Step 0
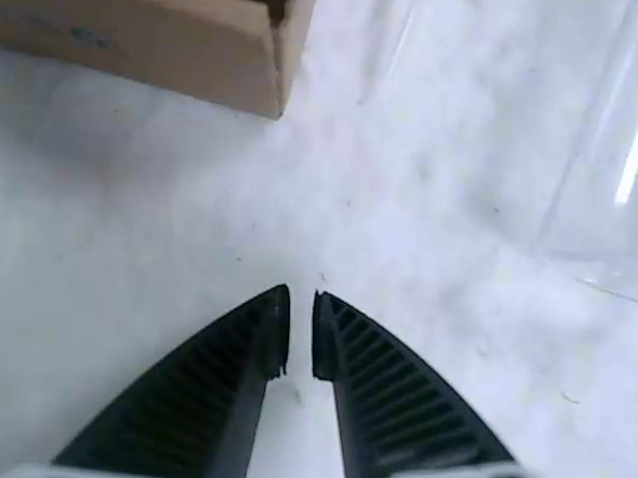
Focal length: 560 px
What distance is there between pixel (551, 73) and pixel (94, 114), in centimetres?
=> 12.5
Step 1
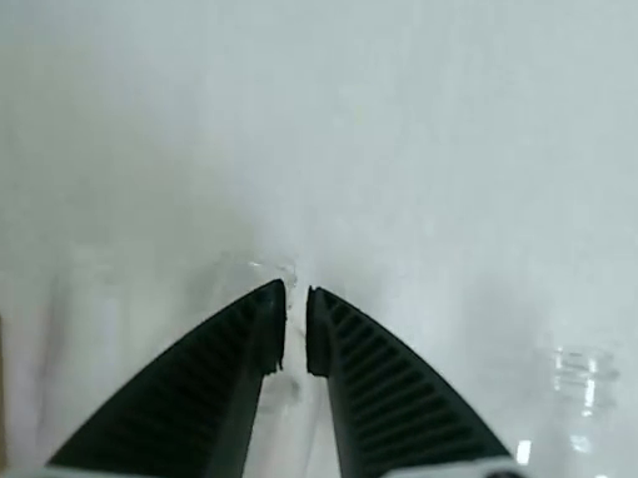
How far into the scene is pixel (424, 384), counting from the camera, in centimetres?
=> 10.3
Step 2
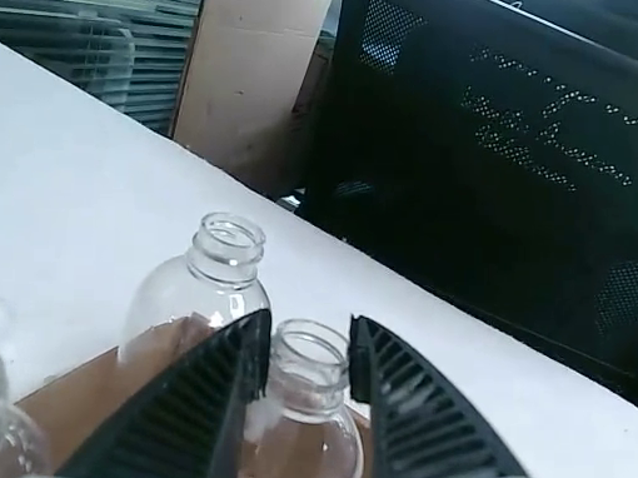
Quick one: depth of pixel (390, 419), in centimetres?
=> 9.6
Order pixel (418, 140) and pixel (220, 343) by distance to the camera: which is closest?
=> pixel (220, 343)
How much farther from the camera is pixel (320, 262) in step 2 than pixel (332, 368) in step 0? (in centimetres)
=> 28.2
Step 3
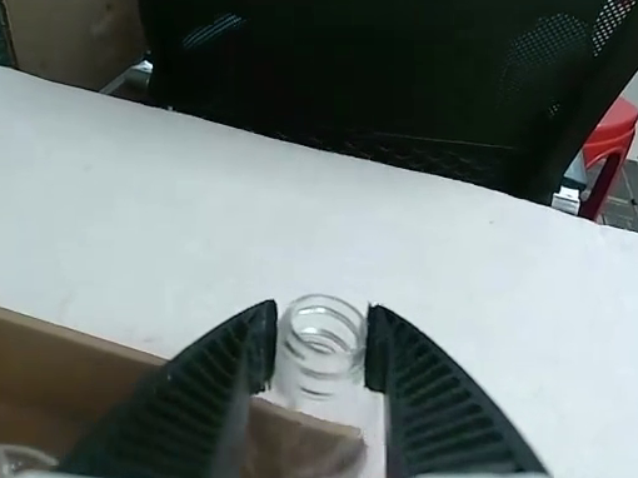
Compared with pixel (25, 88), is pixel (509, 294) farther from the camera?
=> nope
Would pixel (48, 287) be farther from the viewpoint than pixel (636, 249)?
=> nope
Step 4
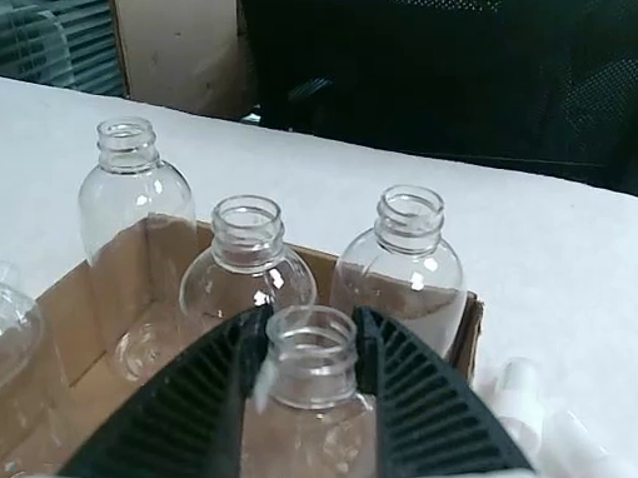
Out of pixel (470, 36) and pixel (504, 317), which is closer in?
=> pixel (504, 317)
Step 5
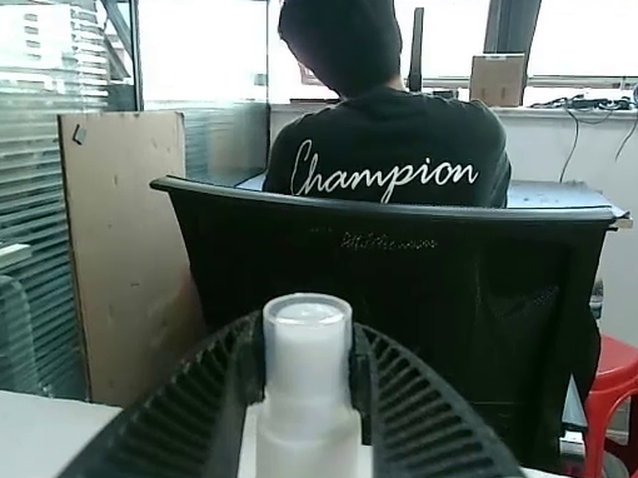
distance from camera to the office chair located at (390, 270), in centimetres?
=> 59.8
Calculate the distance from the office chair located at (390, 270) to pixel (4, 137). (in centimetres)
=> 82.9
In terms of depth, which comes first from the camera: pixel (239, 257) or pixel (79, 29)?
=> pixel (239, 257)
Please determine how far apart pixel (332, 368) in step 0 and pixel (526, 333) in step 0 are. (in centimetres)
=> 6.2
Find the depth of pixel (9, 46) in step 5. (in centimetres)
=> 104.9
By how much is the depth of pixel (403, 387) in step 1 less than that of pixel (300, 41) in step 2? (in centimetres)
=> 131.6
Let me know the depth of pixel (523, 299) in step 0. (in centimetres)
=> 15.1
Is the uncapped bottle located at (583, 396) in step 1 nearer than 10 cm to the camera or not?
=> nope
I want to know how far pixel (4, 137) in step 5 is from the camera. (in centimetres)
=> 105.3
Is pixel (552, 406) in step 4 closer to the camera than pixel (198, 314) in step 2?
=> nope
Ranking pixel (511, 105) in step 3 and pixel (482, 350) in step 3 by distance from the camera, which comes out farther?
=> pixel (511, 105) in step 3
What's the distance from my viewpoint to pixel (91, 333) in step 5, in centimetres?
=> 121.6
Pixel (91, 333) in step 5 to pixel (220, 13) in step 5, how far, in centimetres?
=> 103.4
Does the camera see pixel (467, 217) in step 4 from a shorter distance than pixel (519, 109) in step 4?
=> yep
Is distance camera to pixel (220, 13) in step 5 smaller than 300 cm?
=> yep
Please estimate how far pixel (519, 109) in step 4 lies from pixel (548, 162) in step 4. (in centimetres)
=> 6.8
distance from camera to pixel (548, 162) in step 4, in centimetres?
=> 59.0
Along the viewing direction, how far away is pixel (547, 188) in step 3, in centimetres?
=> 56.8
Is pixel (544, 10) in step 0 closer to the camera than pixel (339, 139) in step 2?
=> yep
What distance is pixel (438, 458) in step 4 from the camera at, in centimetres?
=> 8.6
